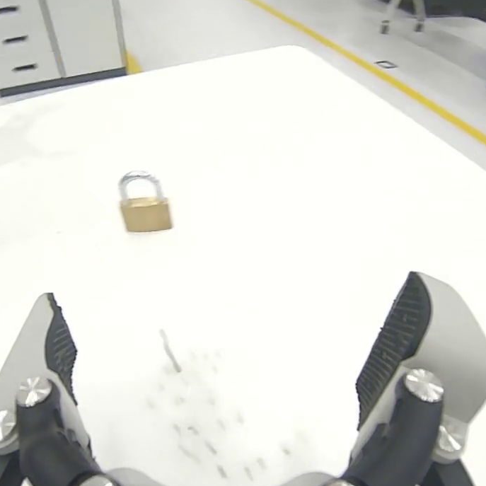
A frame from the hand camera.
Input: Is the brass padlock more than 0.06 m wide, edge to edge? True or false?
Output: false
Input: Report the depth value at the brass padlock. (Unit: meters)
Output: 0.299
